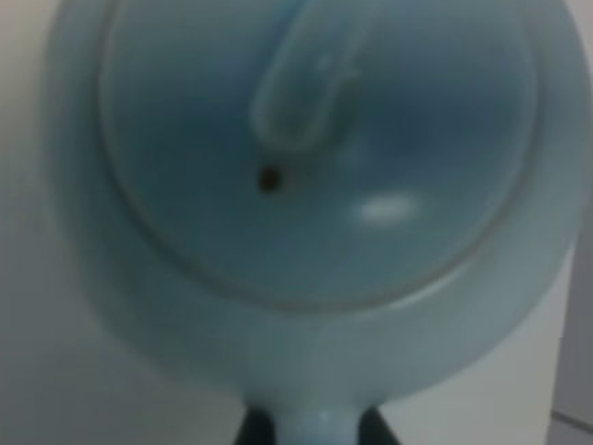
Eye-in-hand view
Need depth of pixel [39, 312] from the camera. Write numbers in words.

Twenty centimetres

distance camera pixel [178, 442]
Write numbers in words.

Twenty-three centimetres

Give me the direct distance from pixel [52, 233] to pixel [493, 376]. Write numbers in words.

Seventeen centimetres

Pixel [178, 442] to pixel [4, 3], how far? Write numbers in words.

Twelve centimetres

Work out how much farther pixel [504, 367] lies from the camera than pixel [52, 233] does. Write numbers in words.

Ten centimetres

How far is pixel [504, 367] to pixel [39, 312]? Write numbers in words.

Seventeen centimetres

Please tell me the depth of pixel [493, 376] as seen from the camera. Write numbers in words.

Thirty centimetres

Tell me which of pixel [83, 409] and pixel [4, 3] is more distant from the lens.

Pixel [83, 409]

